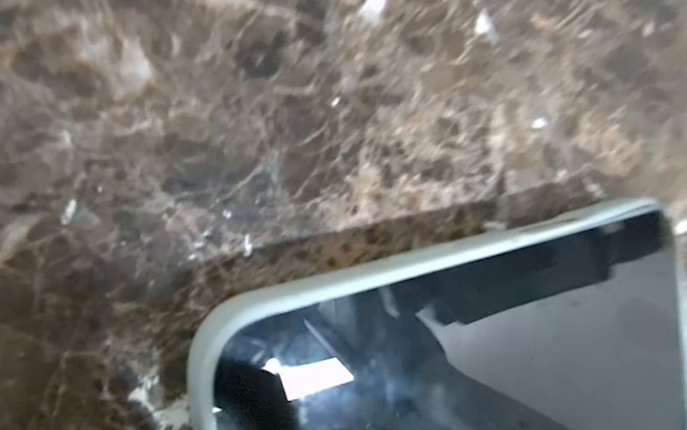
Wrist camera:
1. Let me know the depth of pixel <458, 269>. [millimetres]
132 mm
2. Does the gap between the lens and pixel <55, 339> exceed 220 mm?
no
3. Give me the difference in range between pixel <551, 417> and pixel <36, 124>, the first being farther. [millimetres]
63 mm
4. Give me the depth of pixel <158, 193>. [millimetres]
101 mm
5. Is pixel <362, 410> nearer than 200 mm to the camera or not?
yes
6. Estimate the camera's range to pixel <333, 332>. [millimetres]
113 mm
7. Let me check the distance from pixel <458, 269> to pixel <158, 193>. [millimetres]
71 mm
